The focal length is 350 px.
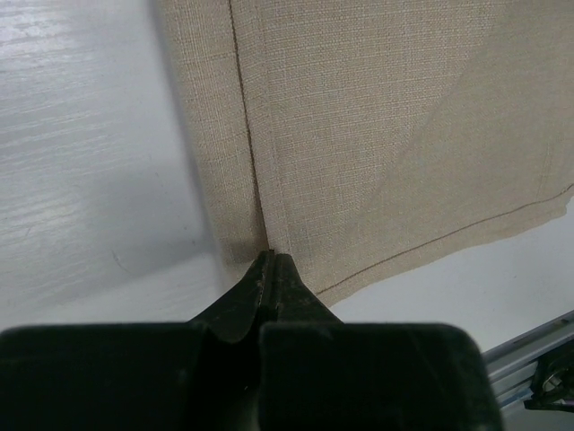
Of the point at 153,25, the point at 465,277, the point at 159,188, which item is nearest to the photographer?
the point at 153,25

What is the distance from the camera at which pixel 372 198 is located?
181 millimetres

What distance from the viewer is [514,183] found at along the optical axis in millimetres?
220

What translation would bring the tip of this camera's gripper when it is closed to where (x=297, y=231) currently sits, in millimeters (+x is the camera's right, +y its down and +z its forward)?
(10, -11, 19)

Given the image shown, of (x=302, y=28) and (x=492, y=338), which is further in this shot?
(x=492, y=338)

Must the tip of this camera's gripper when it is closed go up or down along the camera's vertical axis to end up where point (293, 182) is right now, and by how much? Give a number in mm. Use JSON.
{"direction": "up", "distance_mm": 33}

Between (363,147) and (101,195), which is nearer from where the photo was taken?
(101,195)

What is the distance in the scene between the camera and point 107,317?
0.520 feet

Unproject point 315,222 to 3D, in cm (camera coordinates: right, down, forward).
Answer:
(1.2, 0.1, 17.0)

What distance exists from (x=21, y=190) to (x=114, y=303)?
60mm

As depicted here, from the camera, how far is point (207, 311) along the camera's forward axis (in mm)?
86

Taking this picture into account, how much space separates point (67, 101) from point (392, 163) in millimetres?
140

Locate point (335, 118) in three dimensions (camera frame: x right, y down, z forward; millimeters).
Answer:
(20, -45, 154)

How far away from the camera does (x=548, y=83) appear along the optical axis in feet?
0.64

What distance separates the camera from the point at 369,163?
0.557ft

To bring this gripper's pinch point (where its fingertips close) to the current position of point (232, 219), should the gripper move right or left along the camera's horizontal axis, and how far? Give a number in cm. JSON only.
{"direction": "left", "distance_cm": 1.9}

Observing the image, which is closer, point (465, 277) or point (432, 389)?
point (432, 389)

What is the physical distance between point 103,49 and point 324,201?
10.6 centimetres

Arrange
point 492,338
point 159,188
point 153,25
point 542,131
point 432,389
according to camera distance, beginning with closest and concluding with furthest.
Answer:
point 432,389 < point 153,25 < point 159,188 < point 542,131 < point 492,338

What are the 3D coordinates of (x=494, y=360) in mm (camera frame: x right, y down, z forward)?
(188, 128, 318)

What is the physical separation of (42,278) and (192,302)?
0.06 m

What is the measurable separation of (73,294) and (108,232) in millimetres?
33

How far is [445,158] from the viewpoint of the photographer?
189 millimetres

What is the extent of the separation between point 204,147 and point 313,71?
5.4cm

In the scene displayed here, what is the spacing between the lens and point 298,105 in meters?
0.15

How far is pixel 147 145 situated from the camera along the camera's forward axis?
0.440 feet

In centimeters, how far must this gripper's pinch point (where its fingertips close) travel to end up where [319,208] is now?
3.5
